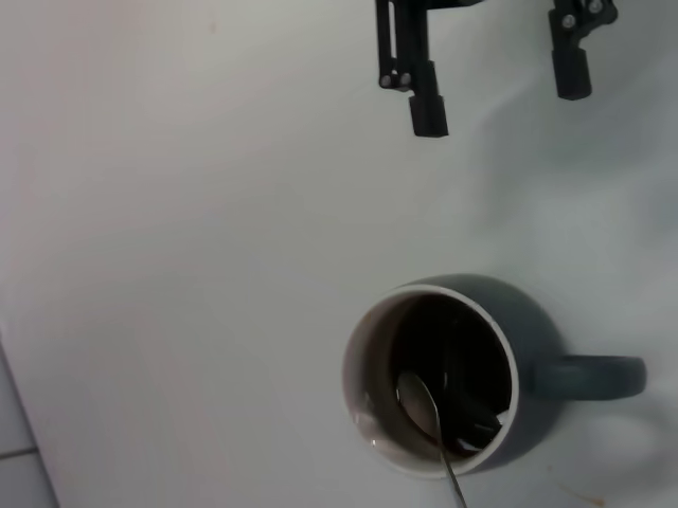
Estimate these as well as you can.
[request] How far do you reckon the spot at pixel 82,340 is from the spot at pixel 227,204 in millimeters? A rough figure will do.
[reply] 164 mm
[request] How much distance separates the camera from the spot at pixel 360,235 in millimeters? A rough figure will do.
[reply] 380 mm
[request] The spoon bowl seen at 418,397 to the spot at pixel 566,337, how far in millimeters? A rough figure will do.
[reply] 79 mm
